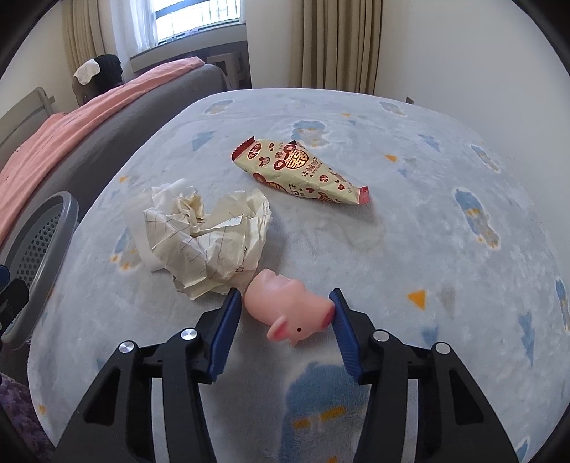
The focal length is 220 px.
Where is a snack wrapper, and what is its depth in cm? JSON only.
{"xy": [299, 171], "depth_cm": 16.9}
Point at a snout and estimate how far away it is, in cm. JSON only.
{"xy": [328, 315], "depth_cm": 10.2}
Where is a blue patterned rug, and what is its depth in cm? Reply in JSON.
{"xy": [392, 249], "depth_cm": 14.9}
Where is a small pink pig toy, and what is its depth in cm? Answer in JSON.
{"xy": [285, 310], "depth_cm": 10.1}
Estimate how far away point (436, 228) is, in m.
0.16
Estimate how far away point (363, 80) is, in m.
1.31
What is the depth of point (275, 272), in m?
0.14
